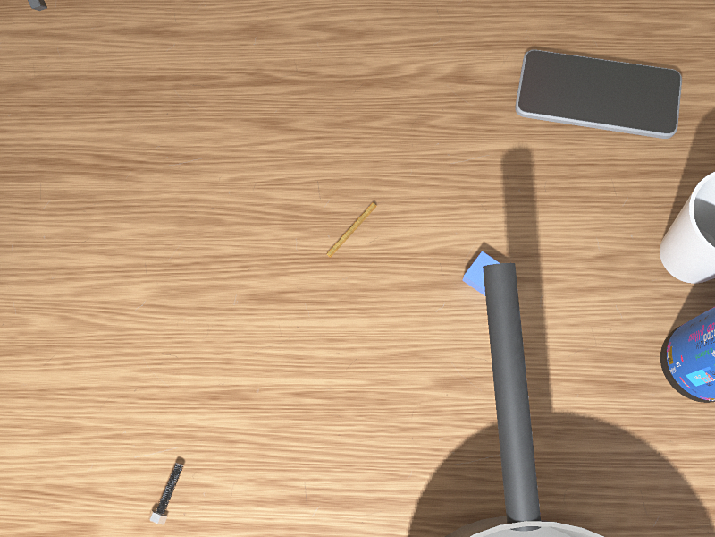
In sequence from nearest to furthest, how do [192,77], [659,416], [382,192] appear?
[659,416]
[382,192]
[192,77]

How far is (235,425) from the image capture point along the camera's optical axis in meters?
0.580

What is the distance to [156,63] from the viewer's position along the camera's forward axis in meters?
0.690

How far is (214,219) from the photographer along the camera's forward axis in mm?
637

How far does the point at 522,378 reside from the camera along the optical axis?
448 millimetres

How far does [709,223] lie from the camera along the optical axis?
58.6cm

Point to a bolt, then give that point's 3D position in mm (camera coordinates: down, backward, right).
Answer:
[166, 496], at (186, -558, -156)

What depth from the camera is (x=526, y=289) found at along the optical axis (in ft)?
1.959

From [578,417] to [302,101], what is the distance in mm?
384

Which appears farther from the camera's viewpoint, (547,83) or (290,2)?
(290,2)

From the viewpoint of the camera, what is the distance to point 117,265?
2.066 feet

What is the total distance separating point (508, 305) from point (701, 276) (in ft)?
0.692

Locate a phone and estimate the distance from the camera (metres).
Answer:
(600, 94), 0.638 metres

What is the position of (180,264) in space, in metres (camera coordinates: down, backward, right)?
(-0.004, -0.626, -0.162)

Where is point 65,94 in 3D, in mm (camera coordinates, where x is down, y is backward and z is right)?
(-175, -687, -293)

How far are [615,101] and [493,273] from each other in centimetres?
28.1

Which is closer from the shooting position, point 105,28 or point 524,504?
point 524,504

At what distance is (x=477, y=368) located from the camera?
58.0cm

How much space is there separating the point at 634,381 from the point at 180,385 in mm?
384
